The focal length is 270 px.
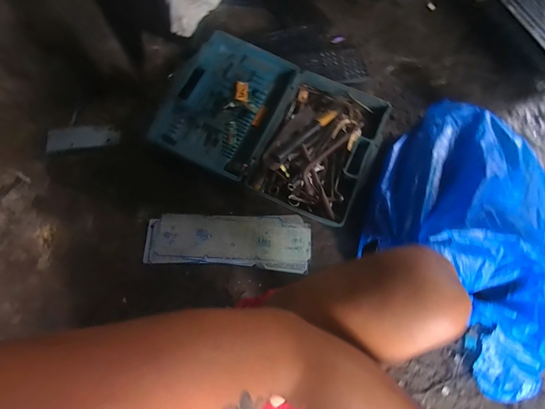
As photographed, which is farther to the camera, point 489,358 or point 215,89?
point 215,89

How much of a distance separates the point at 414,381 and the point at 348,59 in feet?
3.128

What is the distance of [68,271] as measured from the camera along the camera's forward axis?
0.742 meters

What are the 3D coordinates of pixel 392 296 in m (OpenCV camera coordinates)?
(0.122, 0.093, 0.278)

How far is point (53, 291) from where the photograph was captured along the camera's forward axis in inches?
28.48

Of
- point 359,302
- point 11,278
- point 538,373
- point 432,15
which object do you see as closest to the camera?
point 359,302

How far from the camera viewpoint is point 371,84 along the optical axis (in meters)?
0.924

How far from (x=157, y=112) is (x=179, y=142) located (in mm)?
103

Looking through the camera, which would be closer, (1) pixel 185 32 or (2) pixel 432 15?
(1) pixel 185 32

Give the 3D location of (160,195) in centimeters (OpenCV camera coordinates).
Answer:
(-33.7, -2.7, 82.7)

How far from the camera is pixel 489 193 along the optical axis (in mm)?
593

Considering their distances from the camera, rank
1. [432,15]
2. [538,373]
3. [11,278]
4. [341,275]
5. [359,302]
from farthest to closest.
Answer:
[432,15] → [11,278] → [538,373] → [341,275] → [359,302]

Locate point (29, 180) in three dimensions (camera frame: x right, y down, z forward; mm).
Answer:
(-722, -72, 817)

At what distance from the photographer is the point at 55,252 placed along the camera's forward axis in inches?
30.05

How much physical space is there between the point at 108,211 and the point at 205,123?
0.381 metres

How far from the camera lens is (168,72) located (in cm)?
91.3

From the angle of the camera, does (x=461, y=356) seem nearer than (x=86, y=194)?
Yes

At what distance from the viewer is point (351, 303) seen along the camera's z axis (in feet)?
0.957

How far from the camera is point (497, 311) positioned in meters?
0.587

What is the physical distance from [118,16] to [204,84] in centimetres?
49.3

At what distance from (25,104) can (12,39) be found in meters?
0.175

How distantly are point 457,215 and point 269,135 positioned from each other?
0.492 meters

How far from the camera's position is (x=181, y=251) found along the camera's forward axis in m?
0.761
